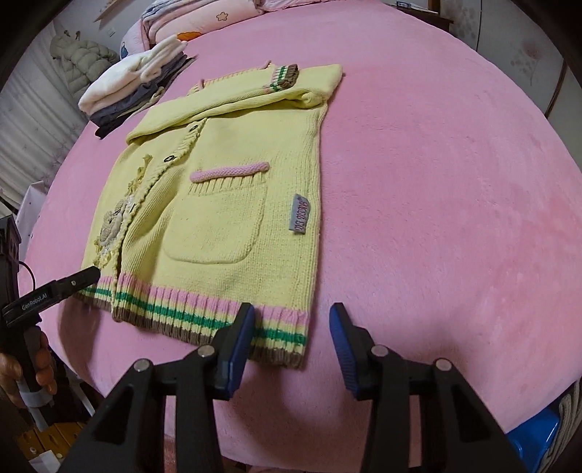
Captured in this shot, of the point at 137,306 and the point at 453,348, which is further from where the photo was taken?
the point at 137,306

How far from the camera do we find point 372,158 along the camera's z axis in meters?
0.153

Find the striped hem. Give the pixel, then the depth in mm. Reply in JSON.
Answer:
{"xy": [204, 320], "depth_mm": 123}

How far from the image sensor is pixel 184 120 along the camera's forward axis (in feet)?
0.806

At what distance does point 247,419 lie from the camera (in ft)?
0.331

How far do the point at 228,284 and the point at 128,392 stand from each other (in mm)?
87

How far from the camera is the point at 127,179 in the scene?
0.720 ft

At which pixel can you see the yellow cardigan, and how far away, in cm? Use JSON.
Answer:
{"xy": [232, 189], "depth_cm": 15.9}

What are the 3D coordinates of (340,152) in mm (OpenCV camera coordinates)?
(38, -77, 162)

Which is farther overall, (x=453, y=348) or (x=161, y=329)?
(x=161, y=329)

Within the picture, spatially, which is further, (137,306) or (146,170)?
(146,170)

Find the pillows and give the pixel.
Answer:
[189, 14]

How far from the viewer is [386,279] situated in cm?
11.6

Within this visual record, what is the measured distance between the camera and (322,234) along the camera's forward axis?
0.443ft

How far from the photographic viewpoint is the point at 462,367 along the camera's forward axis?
0.278 ft

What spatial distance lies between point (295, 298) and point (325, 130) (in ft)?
0.488

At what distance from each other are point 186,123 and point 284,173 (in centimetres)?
20.9

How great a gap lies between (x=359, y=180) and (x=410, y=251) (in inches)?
2.44

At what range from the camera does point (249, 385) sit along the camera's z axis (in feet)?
0.356

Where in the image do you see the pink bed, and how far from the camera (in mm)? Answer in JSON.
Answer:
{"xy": [436, 153], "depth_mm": 142}

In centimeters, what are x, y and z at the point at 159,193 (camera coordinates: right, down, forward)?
(-11.8, -5.1, 16.9)
